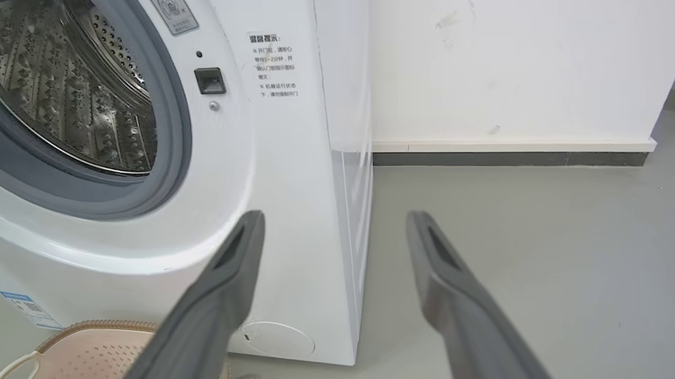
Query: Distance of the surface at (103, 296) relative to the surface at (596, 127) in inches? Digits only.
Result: 42.6
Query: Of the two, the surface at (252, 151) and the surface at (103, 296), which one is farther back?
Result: surface at (103, 296)
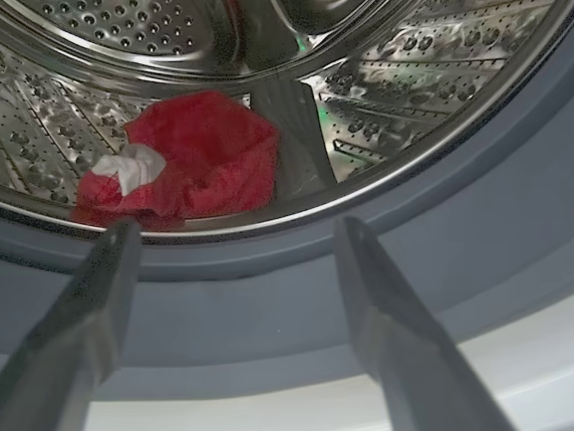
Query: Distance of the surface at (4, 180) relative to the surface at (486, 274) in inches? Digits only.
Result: 8.8
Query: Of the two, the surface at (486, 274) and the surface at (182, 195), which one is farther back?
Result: surface at (182, 195)
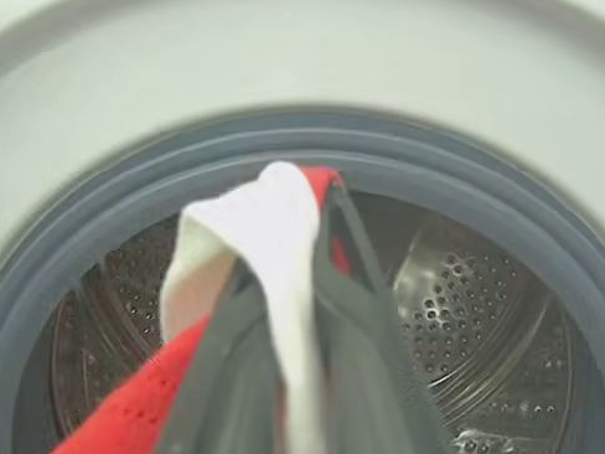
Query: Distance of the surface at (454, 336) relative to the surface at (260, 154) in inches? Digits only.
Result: 5.3
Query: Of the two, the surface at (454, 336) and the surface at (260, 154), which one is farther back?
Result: surface at (454, 336)
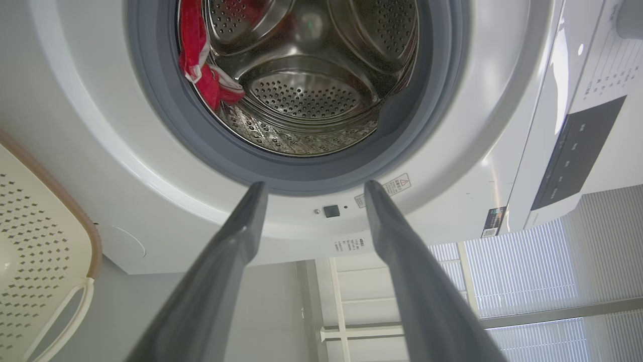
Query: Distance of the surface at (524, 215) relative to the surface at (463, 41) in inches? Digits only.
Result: 10.7
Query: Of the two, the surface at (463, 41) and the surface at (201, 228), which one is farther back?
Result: surface at (201, 228)
